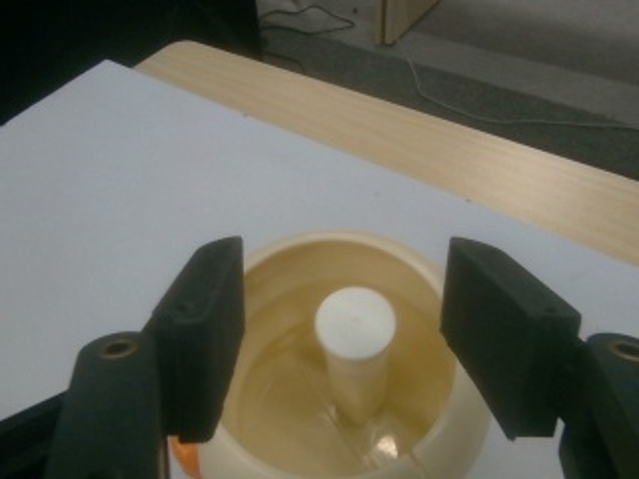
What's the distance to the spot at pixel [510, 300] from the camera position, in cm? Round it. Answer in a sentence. That's 8 centimeters.
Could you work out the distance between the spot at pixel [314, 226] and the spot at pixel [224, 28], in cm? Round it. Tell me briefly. roughly 124 centimeters
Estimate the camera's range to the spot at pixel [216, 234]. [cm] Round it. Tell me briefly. 30 centimeters from the camera.
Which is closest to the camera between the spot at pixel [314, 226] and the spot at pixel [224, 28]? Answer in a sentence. The spot at pixel [314, 226] sits closer.
